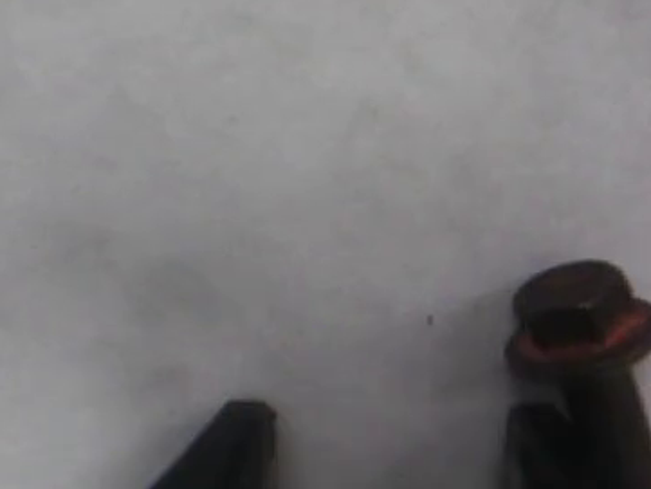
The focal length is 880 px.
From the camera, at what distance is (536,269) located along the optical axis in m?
0.127

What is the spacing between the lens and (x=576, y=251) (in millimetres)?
127

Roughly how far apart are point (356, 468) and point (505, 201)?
4.5 centimetres

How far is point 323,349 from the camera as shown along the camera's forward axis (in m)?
0.128

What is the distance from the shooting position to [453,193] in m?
0.126

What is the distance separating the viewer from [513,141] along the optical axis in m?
0.125

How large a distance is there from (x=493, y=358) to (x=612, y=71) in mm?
45

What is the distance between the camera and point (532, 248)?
12.7 centimetres

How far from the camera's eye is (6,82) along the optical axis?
0.399 feet

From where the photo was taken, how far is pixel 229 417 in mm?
110

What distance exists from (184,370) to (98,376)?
0.038 ft

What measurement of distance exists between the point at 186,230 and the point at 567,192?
0.179 ft

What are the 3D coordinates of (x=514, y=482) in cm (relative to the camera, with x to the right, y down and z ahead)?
(2.4, 3.0, 11.1)

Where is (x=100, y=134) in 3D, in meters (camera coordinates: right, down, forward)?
(-0.030, -0.015, 0.123)

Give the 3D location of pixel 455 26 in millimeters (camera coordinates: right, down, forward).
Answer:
(18, -31, 123)

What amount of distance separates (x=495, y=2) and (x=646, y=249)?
0.042 m

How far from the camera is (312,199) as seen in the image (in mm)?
125
